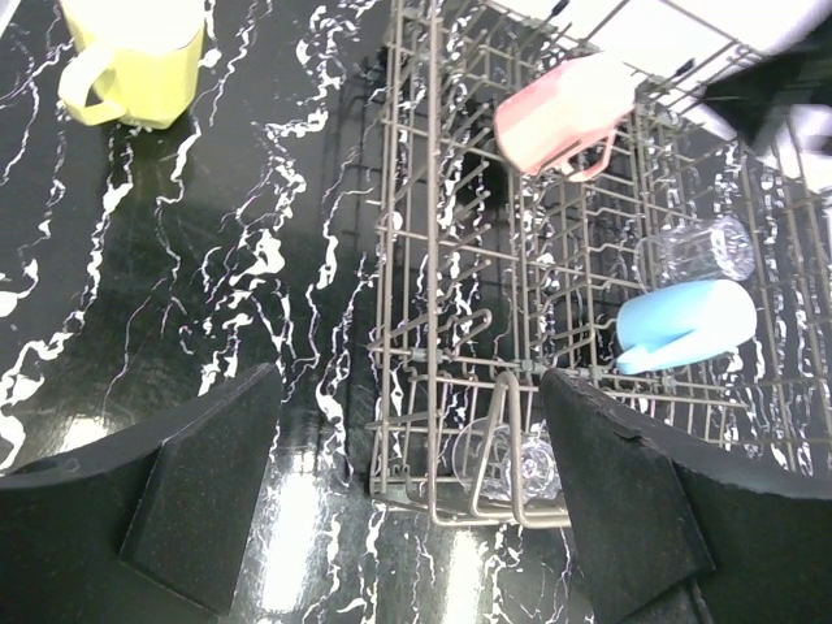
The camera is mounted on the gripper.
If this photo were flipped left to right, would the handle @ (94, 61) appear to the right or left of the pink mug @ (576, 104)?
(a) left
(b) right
b
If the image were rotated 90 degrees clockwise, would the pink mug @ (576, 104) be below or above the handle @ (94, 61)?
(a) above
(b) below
b
